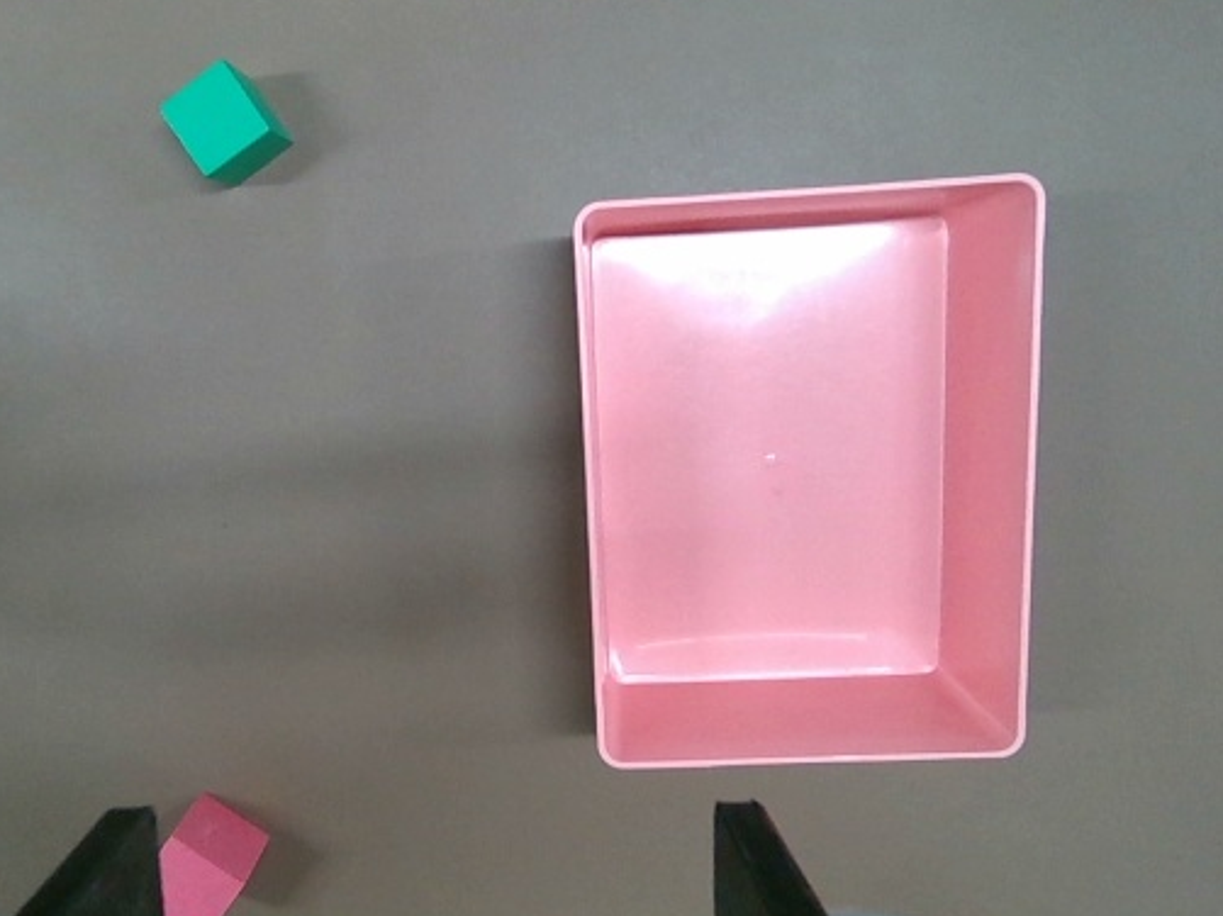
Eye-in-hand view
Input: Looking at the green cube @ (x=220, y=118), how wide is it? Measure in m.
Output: 0.054
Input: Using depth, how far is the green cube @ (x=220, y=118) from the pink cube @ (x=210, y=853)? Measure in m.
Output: 0.478
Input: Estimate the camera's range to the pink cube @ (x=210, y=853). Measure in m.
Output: 0.640
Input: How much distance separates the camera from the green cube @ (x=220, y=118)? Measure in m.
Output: 0.552
